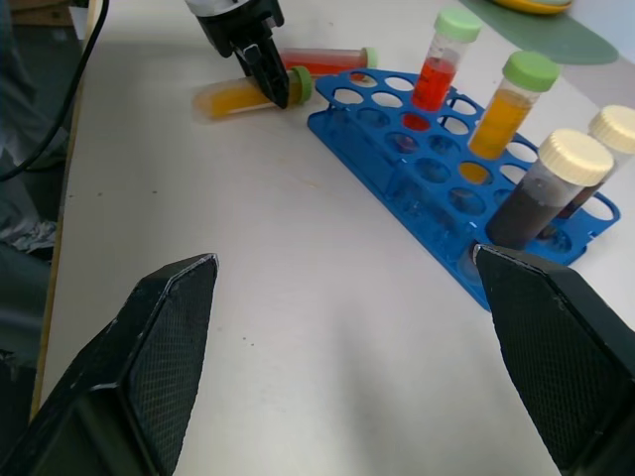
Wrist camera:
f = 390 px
Looking at this photo, is the surface at (414, 92) or the surface at (450, 16) farther from where the picture was taken? -> The surface at (414, 92).
please estimate depth for the surface at (357, 210) -> 12.2 inches.
Please determine whether the surface at (593, 344) is closer to the camera than the surface at (302, 147). Return a boolean. -> True
